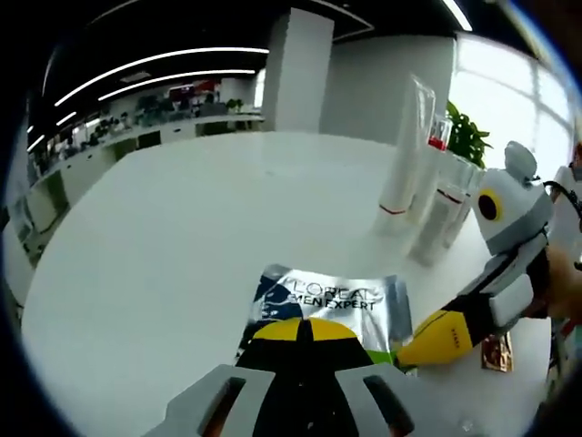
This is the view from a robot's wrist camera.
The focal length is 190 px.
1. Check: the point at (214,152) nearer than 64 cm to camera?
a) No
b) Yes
b)
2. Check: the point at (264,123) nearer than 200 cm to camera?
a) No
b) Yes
a)
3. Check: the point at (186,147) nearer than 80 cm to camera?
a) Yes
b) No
a)
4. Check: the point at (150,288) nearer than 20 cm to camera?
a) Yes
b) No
a)
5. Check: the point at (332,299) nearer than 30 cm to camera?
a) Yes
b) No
a)
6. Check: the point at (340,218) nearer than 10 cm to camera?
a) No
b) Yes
a)
